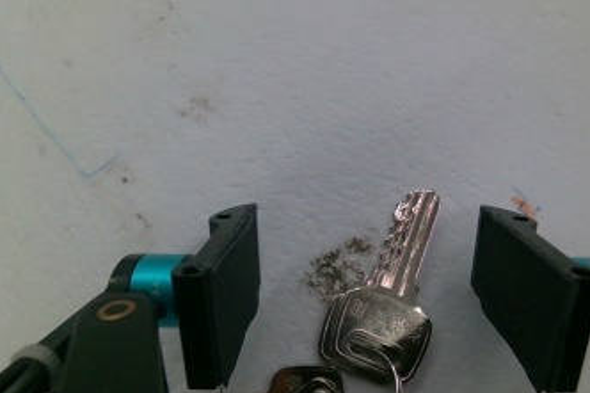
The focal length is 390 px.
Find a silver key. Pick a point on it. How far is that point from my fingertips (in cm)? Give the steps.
Where the fingertips would meet: pixel (363, 239), depth ≈ 11.4 cm
Silver key: pixel (381, 320), depth ≈ 10.2 cm
Ahead = object depth - fingertip depth = 10.2 - 11.4 = -1.2 cm
Right of the fingertips ≈ 0.4 cm
Down from the fingertips ≈ 2.1 cm
Distance = √(ahead² + right² + down²) = √((-1.2)² + 0.4² + 2.1²) = 2.5 cm
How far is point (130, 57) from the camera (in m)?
0.14
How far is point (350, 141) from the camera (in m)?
0.12
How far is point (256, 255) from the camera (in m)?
0.11
